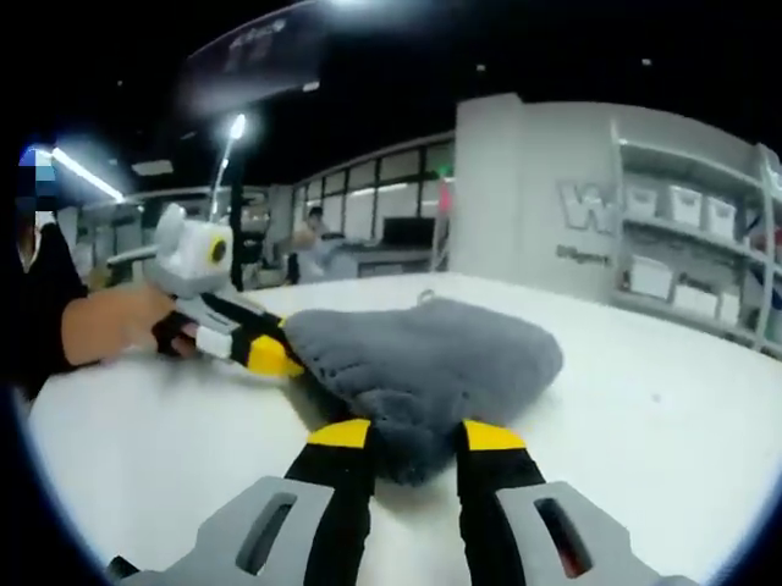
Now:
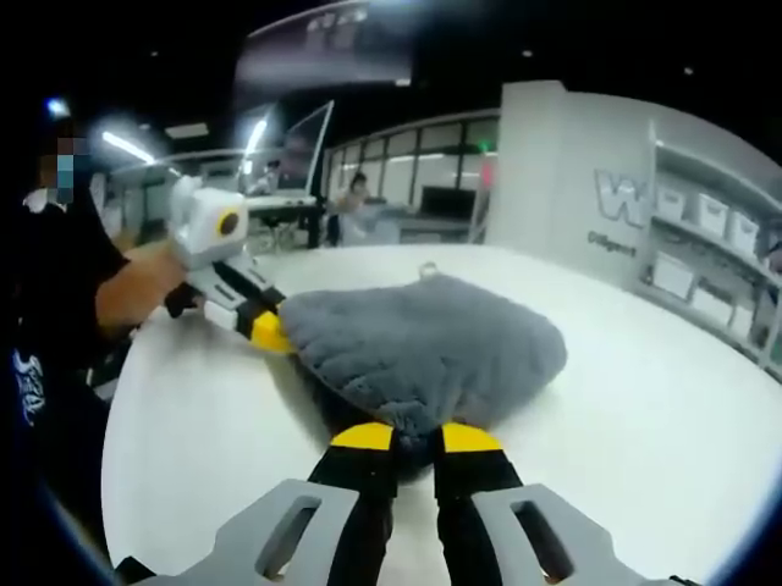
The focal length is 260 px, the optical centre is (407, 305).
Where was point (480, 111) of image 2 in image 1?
[436, 135]
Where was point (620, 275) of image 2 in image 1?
[595, 286]
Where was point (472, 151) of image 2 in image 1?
[431, 178]
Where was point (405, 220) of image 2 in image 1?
[363, 253]
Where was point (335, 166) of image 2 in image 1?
[298, 203]
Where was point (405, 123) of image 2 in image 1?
[363, 154]
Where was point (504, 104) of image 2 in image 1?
[459, 124]
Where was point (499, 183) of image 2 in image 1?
[458, 208]
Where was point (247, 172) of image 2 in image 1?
[213, 211]
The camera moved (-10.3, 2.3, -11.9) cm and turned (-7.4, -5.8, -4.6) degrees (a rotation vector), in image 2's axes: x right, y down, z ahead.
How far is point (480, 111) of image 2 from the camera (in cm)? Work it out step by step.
Match in image 1: (436, 135)
Lens distortion: too large to triangulate
Estimated depth ≈ 291.5 cm
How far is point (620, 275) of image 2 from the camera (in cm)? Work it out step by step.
Match in image 1: (595, 286)
Lens distortion: too large to triangulate
Estimated depth ≈ 186.0 cm
